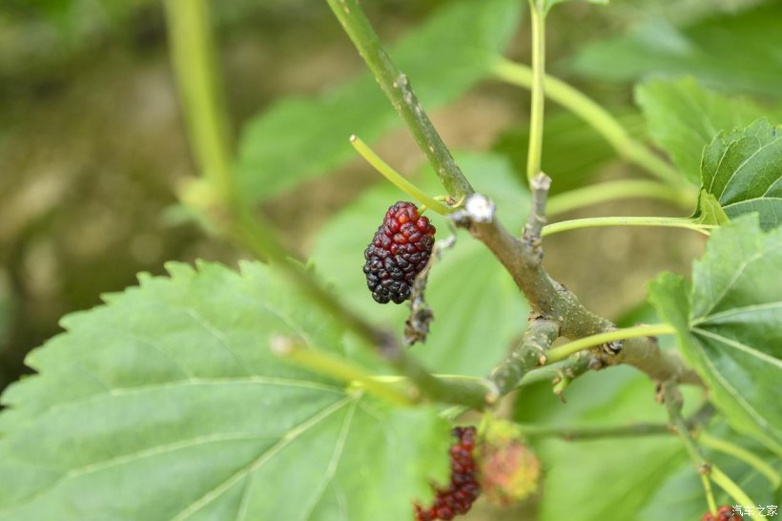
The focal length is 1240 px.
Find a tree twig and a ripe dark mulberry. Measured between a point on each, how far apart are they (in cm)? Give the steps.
Tree twig: pixel (618, 430), depth: about 30.2 cm
Ripe dark mulberry: pixel (398, 253), depth: about 24.6 cm
Gap across the image: about 6.9 cm
Depth gap = 30.2 - 24.6 = 5.6 cm
Distance = sqrt(gap across the image^2 + depth gap^2) = sqrt(6.9^2 + 5.6^2) = 8.9 cm
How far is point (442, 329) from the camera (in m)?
0.415
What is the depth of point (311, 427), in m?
0.253
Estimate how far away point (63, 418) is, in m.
0.251
